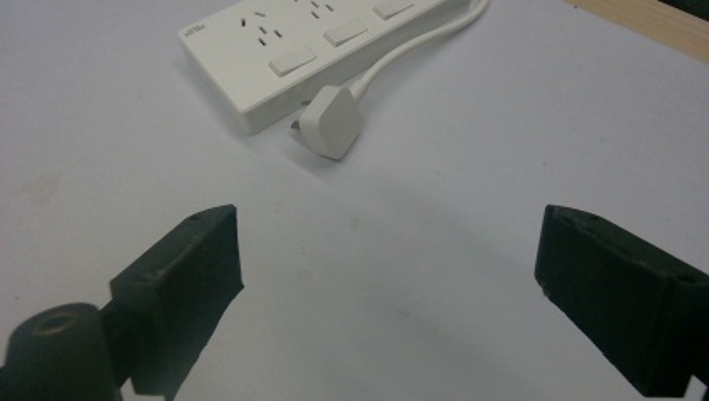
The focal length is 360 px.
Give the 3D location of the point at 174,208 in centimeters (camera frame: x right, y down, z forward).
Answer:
(-10.8, 0.5, 21.8)

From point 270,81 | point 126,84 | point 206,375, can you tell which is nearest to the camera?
point 206,375

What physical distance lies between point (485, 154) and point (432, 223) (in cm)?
6.4

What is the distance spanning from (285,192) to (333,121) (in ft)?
0.174

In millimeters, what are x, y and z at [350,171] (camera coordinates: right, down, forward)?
(-2, -18, 233)

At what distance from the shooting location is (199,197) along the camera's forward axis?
0.221 meters

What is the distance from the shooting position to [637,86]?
10.71 inches

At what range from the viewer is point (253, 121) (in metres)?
0.230

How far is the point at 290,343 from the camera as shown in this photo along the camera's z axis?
0.189m

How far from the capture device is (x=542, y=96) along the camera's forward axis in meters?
0.266

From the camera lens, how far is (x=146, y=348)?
0.064m

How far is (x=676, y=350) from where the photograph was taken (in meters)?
0.063

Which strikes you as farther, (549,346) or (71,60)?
(71,60)

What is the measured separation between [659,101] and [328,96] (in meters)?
0.247

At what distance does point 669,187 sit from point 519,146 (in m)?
0.100

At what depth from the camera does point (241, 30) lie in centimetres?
24.7

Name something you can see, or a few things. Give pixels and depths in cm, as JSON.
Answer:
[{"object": "plug", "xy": [333, 122], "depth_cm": 21.6}, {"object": "power strip", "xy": [285, 59], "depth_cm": 23.5}]

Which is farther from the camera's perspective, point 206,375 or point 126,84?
point 126,84
